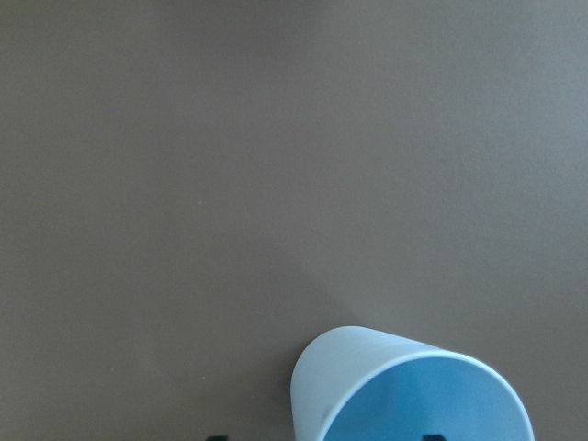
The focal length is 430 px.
point (544,41) depth estimate (cm): 23.7
depth reading for point (294,276) (cm): 20.8
distance from camera to point (553,349) (cm): 23.4
